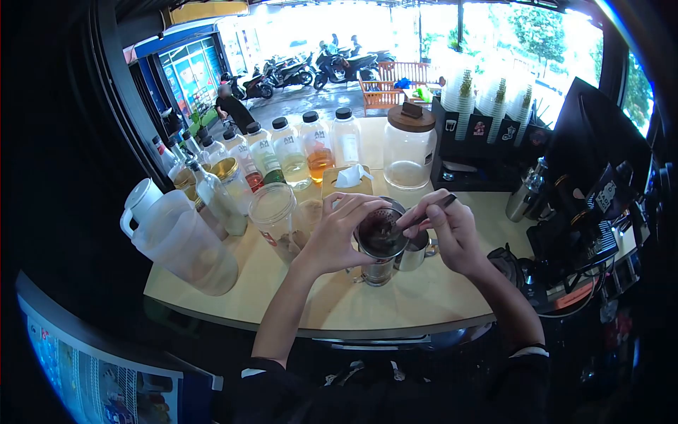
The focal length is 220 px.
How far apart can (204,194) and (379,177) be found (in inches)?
20.03

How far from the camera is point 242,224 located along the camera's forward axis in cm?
58.5

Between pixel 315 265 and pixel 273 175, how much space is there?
467mm

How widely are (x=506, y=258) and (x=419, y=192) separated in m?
0.32

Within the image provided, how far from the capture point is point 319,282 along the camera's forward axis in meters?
0.47

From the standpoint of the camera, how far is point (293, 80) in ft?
17.16

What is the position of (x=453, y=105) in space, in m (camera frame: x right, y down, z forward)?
(0.278, -0.287, 0.444)

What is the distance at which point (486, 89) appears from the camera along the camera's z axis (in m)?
0.41

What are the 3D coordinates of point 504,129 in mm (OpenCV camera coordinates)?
(437, -243, 432)

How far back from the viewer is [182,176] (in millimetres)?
581

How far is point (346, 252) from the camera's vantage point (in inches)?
11.42

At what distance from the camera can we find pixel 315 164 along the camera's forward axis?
25.72 inches

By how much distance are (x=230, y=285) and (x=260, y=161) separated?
385mm

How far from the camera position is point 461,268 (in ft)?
0.72

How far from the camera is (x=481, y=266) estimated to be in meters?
0.22

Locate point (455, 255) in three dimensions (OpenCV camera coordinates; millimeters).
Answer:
(124, 41, 216)
